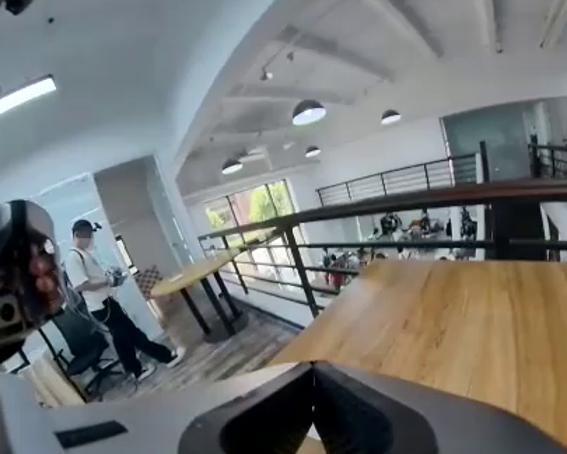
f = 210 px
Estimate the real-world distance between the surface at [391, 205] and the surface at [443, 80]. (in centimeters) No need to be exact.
536

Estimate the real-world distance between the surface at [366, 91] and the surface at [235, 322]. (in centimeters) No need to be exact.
590

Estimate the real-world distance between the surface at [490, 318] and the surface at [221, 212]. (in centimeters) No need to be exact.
664

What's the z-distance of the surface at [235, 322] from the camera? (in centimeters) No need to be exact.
219

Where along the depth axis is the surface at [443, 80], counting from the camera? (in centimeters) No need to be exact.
365

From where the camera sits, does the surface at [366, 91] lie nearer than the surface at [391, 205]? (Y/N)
N.

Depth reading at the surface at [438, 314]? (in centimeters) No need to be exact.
39

